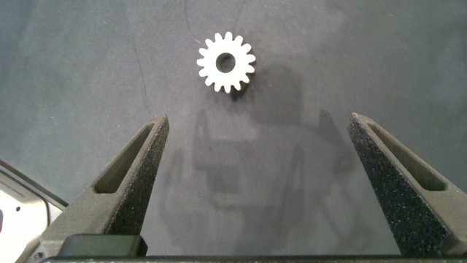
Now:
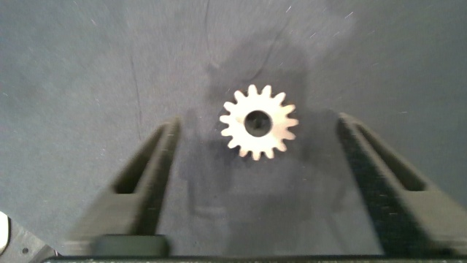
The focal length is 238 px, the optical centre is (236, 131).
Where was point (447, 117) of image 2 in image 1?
[379, 53]
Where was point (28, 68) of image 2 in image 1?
[60, 65]
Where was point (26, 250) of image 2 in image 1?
hidden
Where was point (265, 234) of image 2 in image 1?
[255, 175]
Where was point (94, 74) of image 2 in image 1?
[108, 62]
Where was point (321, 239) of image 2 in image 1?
[301, 173]
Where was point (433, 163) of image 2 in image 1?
[377, 92]
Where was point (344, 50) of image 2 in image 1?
[290, 13]
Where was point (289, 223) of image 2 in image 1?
[272, 162]
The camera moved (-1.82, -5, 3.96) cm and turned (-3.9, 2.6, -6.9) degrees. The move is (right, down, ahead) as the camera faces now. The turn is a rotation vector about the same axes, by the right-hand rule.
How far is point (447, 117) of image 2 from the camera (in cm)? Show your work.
In image 1: (379, 53)
Lens distortion: small
Without the rotation = (379, 53) rotated by (3.9, -2.6, 6.9) degrees = (377, 54)
Disparity in x = 377 - 447 = -70 px
Pixels from centre = 377 - 236 = 141 px
Depth = (focal length × move right - pixels from centre × move ahead) / disparity = (238 × (-1.82) - 141 × 3.96) / (-70) = (-433.16 - 558.36) / (-70) = -991.52 / (-70) = 14.2 cm
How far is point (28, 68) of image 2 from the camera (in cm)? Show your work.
In image 1: (60, 65)
Lens distortion: small
Without the rotation = (60, 65) rotated by (3.9, -2.6, 6.9) degrees = (49, 22)
Disparity in y = 22 - 68 = -46 px
Pixels from centre = 22 - 131 = -109 px
Depth = (focal length × move down - pixels from centre × move ahead) / disparity = (238 × (-5) - (-109) × 3.96) / (-46) = (-1190 - (-431.64)) / (-46) = -758.36 / (-46) = 16.5 cm
